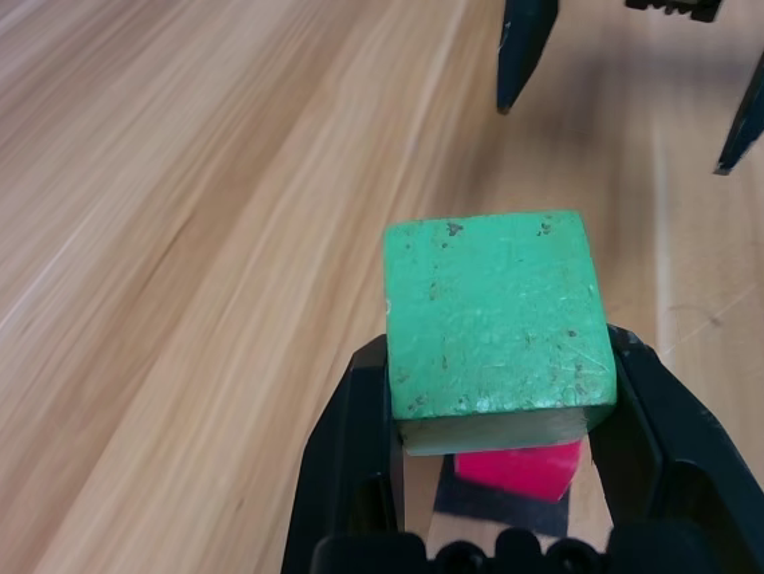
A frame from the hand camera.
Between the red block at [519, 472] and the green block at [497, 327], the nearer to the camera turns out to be the green block.
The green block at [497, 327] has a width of 4 centimeters.
